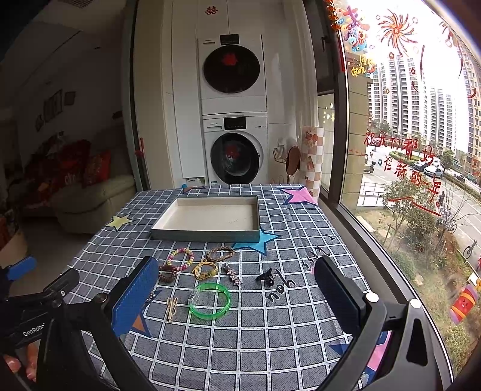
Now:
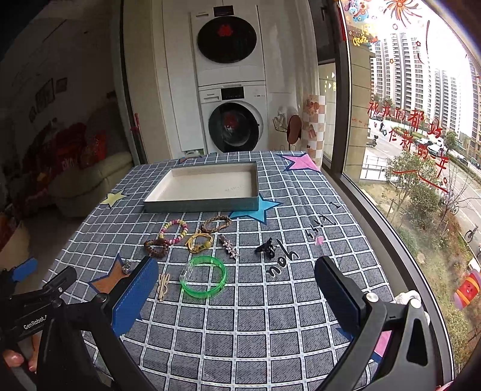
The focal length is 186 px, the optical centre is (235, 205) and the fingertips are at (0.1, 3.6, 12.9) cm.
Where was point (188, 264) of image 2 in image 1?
[196, 290]
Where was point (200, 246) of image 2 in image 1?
[205, 274]
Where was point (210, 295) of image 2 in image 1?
[216, 317]
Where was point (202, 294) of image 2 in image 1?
[208, 316]
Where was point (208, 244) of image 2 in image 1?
[213, 272]
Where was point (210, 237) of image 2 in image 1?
[215, 266]
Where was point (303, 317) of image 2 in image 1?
[299, 336]
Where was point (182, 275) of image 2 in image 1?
[190, 300]
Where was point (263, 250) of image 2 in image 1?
[264, 278]
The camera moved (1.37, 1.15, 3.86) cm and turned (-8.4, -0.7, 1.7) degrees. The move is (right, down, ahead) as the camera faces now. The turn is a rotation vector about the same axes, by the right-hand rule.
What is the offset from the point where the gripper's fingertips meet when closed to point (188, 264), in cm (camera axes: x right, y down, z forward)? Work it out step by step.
Match in image 1: (196, 290)
Lens distortion: too large to triangulate
Depth ≈ 30.2 cm
Right of the camera ≈ -8.0 cm
Down from the camera ≈ 10.2 cm
Offset = (right, down, depth) - fingertips = (-8.0, 10.2, 30.2) - (0.1, 3.6, 12.9) = (-8.1, 6.6, 17.3) cm
Would closing now pinch that exact spot? no
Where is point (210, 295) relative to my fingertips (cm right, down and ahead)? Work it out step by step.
Match in image 1: (216, 317)
Lens distortion: large, but it mostly cancels out here
Corrected for the turn = (216, 317) rotated by (8.4, 0.7, -1.7) degrees = (222, 283)
Disparity in x = 222 - 210 = 12 px
Pixels from centre = 222 - 235 = -13 px
Depth = (focal length * move right - pixels from centre * move ahead) / disparity = (186 * 1.37 - (-13) * 3.86) / 12 = (254.82 - (-50.18)) / 12 = 305 / 12 = 25.4 cm
Right of the camera ≈ -3.7 cm
Down from the camera ≈ 13.5 cm
Offset = (right, down, depth) - fingertips = (-3.7, 13.5, 25.4) - (0.1, 3.6, 12.9) = (-3.8, 9.9, 12.5) cm
Would closing now pinch that exact spot? no
